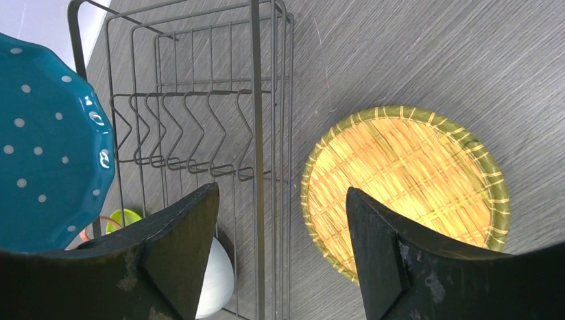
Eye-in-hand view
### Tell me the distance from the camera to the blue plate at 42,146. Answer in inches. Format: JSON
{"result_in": 11.3}

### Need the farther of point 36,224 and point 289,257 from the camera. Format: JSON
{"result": "point 289,257"}

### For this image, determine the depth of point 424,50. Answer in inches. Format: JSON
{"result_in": 10.0}

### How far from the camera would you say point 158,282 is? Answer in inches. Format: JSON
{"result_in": 3.2}

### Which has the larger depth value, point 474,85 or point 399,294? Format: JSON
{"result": "point 474,85"}

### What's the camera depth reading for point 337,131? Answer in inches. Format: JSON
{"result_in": 11.1}

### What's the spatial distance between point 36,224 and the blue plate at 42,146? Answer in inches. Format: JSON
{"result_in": 2.9}

